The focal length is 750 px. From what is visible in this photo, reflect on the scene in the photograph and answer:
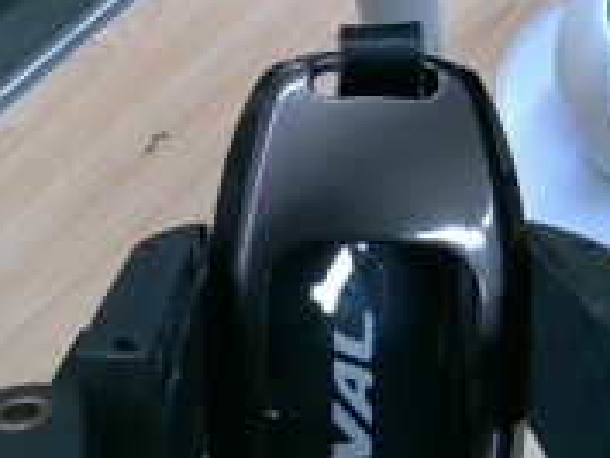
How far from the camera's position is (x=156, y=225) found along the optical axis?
1.400ft

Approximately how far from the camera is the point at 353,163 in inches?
3.80

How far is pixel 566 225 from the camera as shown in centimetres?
36.9

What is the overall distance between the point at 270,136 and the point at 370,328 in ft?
0.093

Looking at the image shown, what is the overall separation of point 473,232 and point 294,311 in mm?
24

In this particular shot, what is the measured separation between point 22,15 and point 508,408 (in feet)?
4.557

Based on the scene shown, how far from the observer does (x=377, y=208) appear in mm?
94

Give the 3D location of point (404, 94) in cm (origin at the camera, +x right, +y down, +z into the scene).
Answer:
(1.4, -1.9, 10.4)

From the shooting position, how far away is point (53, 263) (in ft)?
1.412

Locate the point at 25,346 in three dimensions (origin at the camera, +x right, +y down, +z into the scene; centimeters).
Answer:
(-15.7, 6.6, 41.4)

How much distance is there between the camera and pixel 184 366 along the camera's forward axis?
3.37 inches

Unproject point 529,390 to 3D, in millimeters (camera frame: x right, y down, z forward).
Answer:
(29, 21, 96)

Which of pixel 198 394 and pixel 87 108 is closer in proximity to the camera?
pixel 198 394

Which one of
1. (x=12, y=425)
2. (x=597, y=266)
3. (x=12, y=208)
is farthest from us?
(x=12, y=208)

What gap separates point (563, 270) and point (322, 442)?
0.036m

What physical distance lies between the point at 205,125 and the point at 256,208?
36.0 centimetres

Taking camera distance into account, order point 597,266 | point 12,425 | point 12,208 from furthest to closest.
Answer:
1. point 12,208
2. point 597,266
3. point 12,425

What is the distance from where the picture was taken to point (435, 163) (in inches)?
3.80

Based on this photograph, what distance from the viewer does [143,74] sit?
0.470m

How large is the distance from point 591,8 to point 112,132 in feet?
0.923

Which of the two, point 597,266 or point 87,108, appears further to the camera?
point 87,108

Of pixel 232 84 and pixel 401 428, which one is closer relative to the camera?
pixel 401 428

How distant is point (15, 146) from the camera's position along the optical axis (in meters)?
0.469
